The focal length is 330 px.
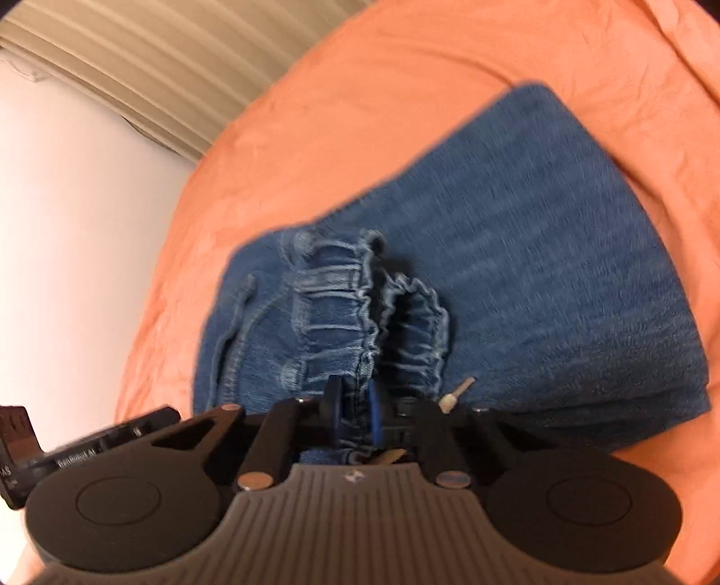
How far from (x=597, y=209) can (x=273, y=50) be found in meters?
1.41

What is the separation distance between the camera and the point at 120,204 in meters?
1.09

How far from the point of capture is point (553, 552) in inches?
1.37

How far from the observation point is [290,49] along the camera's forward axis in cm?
102.8

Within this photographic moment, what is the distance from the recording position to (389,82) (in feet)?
1.13

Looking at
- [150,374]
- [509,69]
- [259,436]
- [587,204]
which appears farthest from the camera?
[150,374]

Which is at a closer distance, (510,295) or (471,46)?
(510,295)

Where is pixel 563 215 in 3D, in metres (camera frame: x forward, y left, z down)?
(0.154, -0.108, -0.048)

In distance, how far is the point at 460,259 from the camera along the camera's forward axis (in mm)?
168

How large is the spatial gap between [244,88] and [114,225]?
2.643 feet

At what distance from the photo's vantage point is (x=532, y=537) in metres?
0.04

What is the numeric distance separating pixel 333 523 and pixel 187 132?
5.886ft

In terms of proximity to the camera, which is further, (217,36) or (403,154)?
(217,36)

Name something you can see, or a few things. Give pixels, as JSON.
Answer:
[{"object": "gathered elastic waistband", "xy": [341, 306]}]

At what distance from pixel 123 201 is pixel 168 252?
2.506 feet

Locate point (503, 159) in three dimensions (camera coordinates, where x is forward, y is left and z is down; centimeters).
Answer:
(17.9, -8.6, -9.0)

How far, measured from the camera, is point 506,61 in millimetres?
234

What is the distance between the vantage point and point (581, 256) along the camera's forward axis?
0.14m
